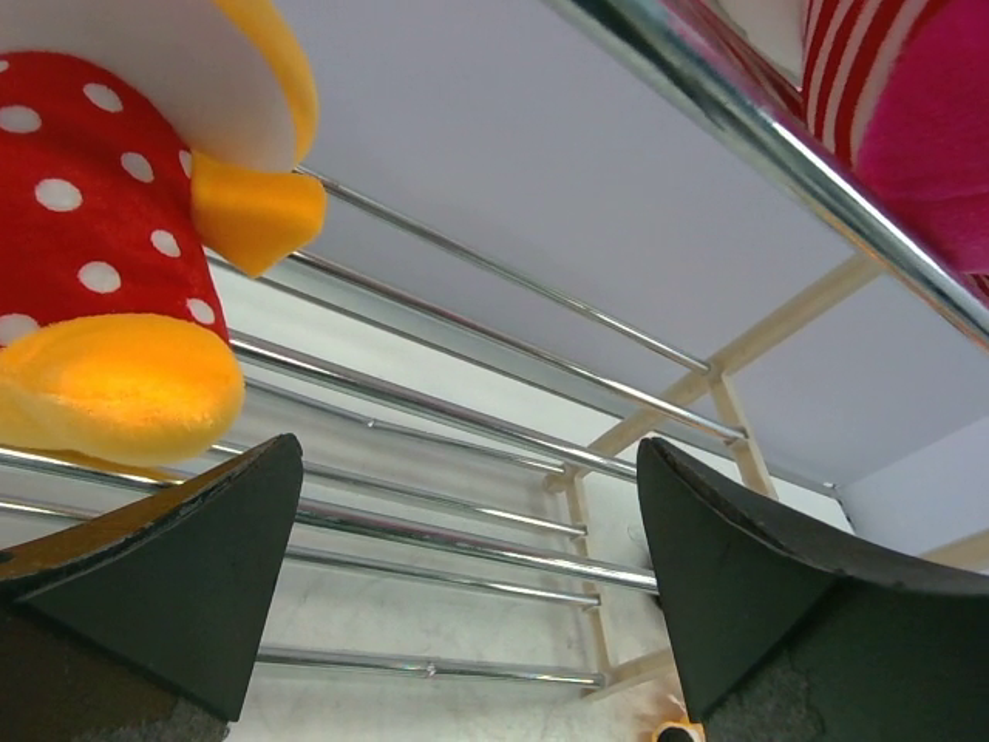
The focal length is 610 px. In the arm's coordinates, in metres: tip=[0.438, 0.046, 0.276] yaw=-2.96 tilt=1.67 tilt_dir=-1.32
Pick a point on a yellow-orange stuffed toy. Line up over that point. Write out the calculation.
Yellow-orange stuffed toy: pixel (159, 116)
Spot straight below the gripper: (470, 447)
Gap right in the picture ≈ -0.100 m
Gap up in the picture ≈ 0.065 m
Picture right, in the arm's axes = (cos(yaw), sin(yaw)) = (cos(-2.96), sin(-2.96)) = (-0.984, -0.181)
Picture up, in the arm's axes = (-sin(yaw), cos(yaw)) = (0.181, -0.984)
Move = gap right * picture right + gap up * picture up = -0.100 * (-0.984, -0.181) + 0.065 * (0.181, -0.984) = (0.110, -0.046) m
Target = tip + move = (0.438, 0.046) + (0.110, -0.046) = (0.548, 0.000) m
Distance to move = sqrt(0.110^2 + (-0.046)^2) = 0.119 m
Lined up already (within 0.02 m)? 0.119 >= 0.02, so no
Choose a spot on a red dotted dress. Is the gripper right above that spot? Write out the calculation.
Red dotted dress: pixel (101, 240)
Spot straight below the gripper: (470, 447)
Gap right in the picture ≈ -0.094 m
Gap up in the picture ≈ 0.020 m
Picture right, in the arm's axes = (cos(yaw), sin(yaw)) = (cos(-2.96), sin(-2.96)) = (-0.984, -0.181)
Picture up, in the arm's axes = (-sin(yaw), cos(yaw)) = (0.181, -0.984)
Move = gap right * picture right + gap up * picture up = -0.094 * (-0.984, -0.181) + 0.020 * (0.181, -0.984) = (0.096, -0.003) m
Target = tip + move = (0.438, 0.046) + (0.096, -0.003) = (0.534, 0.043) m
Distance to move = sqrt(0.096^2 + (-0.003)^2) = 0.096 m
Lined up (within 0.02 m)? 0.096 >= 0.02, so no
